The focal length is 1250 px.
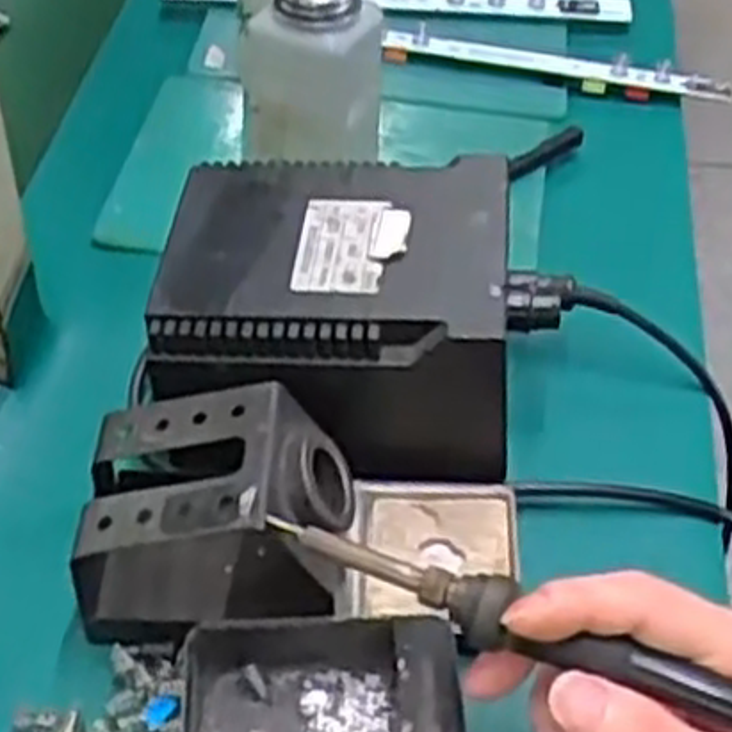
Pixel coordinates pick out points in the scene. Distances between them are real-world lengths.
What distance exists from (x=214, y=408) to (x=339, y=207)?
0.337ft

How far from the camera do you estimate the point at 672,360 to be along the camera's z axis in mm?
564

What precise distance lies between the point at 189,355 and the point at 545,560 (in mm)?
171

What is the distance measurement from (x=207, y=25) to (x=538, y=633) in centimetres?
50.1

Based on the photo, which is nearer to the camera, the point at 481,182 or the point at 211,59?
the point at 481,182

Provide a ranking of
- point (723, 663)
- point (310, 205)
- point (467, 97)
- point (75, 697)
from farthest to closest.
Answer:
point (467, 97), point (310, 205), point (75, 697), point (723, 663)

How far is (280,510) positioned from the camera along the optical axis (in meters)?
0.434

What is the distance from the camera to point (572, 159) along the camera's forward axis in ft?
2.193

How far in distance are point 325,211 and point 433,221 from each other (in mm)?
44

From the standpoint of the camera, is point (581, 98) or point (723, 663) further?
point (581, 98)

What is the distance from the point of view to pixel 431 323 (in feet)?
1.527

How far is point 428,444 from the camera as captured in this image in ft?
1.651

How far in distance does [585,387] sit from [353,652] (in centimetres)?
17.6

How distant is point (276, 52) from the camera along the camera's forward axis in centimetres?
56.3

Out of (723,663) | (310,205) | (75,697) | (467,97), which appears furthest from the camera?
(467,97)

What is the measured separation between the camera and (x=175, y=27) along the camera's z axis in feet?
2.472

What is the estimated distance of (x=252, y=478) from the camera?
431 mm

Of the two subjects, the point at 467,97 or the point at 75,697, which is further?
the point at 467,97

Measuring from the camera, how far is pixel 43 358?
0.566 m

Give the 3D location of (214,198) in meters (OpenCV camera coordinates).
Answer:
(-0.062, -0.069, 0.512)

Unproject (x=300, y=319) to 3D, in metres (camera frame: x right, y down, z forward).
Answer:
(-0.025, -0.017, 0.468)

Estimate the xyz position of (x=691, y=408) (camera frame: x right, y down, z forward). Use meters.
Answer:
(0.144, 0.019, 0.558)

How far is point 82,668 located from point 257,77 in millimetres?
281
